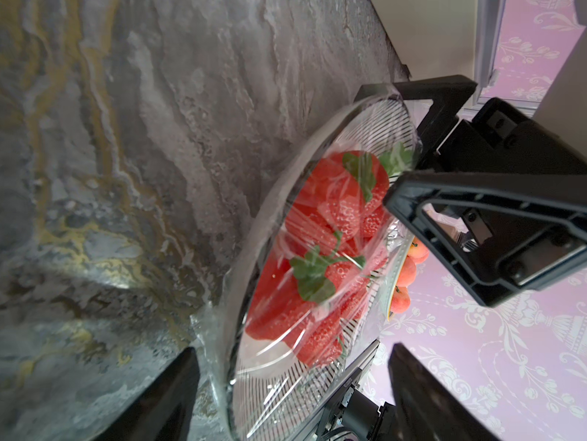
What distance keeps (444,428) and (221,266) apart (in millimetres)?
97

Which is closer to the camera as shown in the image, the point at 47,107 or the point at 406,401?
the point at 47,107

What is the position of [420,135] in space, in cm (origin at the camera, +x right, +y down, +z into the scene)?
(9.6, -6.0, 18.4)

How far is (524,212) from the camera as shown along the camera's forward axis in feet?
0.299

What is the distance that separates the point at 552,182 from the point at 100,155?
15.1 cm

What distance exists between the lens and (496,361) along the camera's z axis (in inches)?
25.04

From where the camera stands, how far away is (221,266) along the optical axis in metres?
0.120

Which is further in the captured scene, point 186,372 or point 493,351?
point 493,351

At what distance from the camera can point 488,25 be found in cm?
16.0

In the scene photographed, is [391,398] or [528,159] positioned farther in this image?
[391,398]

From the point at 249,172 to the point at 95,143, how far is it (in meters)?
0.059

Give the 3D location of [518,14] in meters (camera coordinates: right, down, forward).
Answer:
(0.443, -0.378, 0.474)

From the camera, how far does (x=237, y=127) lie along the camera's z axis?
0.103 m

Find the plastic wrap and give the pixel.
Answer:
(282,344)

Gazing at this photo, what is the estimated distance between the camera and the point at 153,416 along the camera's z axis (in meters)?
0.067

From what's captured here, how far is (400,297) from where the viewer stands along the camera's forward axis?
416 millimetres

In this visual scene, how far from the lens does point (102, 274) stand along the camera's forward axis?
0.260 ft

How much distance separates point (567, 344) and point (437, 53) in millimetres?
769
